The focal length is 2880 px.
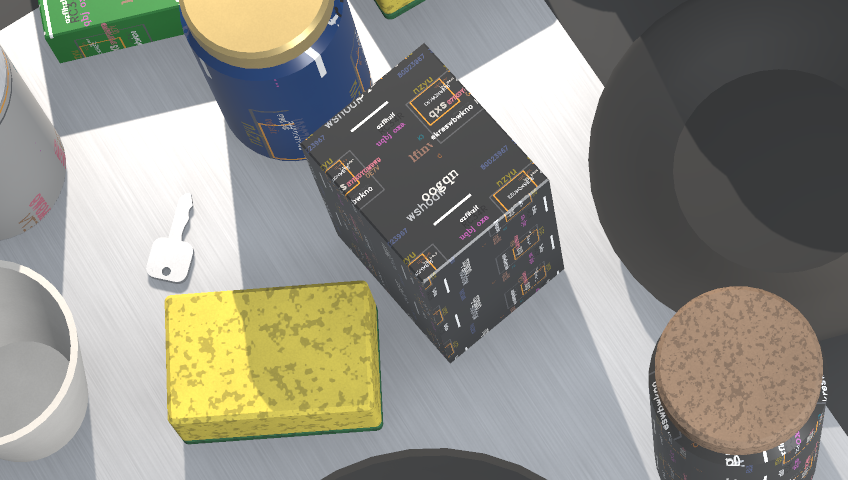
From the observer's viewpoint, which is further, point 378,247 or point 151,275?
point 151,275

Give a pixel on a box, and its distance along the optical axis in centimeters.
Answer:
(437, 202), 112.3 centimeters

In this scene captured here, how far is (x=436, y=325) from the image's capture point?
3.851 feet

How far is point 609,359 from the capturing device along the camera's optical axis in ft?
4.02

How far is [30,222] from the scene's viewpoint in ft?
4.12

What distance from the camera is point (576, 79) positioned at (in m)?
1.26

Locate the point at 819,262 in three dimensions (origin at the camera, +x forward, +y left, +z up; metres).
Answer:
(1.224, -0.168, -0.010)

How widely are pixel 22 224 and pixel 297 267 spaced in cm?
12.1

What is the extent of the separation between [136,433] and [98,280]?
0.234ft

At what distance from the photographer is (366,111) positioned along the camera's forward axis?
1.14 metres

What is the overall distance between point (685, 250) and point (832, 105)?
9.2 cm

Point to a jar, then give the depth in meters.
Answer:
(737, 390), 1.068 meters

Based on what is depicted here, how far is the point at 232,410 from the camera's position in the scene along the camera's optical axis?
1193 mm

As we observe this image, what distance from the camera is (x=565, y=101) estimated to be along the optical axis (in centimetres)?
126.0

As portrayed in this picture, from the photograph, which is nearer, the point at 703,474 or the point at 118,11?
the point at 703,474

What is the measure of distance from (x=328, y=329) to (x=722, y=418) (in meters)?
0.20

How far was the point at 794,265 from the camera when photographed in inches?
48.20

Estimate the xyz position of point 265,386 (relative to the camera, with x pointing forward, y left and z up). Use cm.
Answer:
(119.4, 6.6, -6.1)
